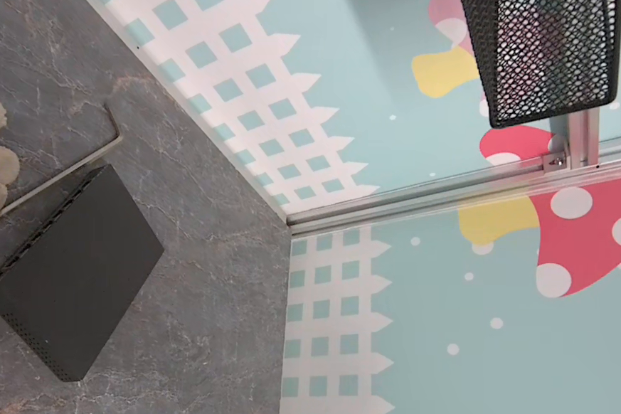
I'm curious, is the black flat box @ (74, 277) narrower than 200mm? (Y/N)
=> Y.
With respect to the image's vertical axis, is the black flat box @ (74, 277) displaced down or up from the bent hex key @ (67, 173)?
=> Down.
